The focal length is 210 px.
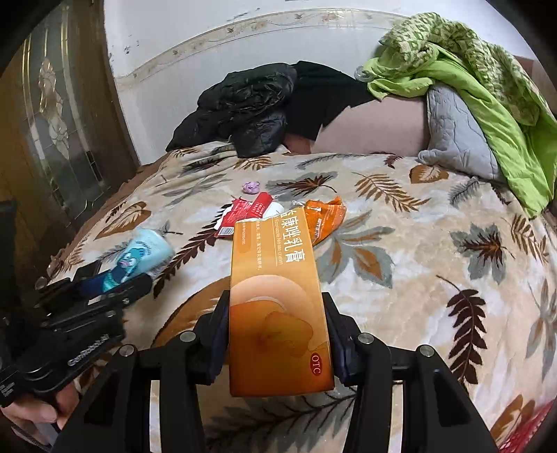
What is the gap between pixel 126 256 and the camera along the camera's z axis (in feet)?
0.511

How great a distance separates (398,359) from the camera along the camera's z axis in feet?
0.213

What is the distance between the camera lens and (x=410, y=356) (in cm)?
6.5

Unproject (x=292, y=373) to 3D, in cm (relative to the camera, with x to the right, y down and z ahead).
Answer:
(0.7, 5.5, 7.7)

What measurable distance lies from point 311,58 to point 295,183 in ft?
2.182

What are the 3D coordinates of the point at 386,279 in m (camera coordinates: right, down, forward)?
(0.129, 0.045, 0.220)

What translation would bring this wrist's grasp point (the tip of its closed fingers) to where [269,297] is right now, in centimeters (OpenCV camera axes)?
(-0.4, -1.0, -3.0)

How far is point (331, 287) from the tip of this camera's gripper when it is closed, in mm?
113

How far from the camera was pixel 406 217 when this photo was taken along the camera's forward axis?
0.298 m

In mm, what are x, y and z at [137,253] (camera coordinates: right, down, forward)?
(-119, 11, 158)

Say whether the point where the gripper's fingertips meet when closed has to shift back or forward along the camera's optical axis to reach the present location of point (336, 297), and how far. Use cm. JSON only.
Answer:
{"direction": "forward", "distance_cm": 8.3}

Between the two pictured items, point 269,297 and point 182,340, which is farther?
point 269,297

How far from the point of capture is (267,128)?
563mm

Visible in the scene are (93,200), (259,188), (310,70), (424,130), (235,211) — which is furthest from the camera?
(93,200)

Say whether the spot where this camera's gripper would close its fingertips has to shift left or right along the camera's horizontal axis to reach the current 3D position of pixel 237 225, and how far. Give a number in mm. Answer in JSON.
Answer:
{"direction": "left", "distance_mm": 24}

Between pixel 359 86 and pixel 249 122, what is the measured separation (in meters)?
0.387

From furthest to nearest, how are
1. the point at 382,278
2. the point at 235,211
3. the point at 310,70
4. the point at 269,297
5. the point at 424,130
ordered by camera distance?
the point at 310,70
the point at 424,130
the point at 235,211
the point at 382,278
the point at 269,297

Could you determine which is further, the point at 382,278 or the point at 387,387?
the point at 382,278

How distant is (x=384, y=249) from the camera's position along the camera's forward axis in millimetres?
256

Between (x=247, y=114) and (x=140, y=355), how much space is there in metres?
0.651

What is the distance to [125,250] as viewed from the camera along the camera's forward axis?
0.538 feet

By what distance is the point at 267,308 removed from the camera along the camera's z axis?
9.6cm

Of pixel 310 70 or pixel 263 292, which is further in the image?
pixel 310 70

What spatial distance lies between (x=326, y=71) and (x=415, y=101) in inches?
13.56

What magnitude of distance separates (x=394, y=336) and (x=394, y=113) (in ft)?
2.111

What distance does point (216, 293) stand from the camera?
0.238m

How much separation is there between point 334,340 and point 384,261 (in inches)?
7.73
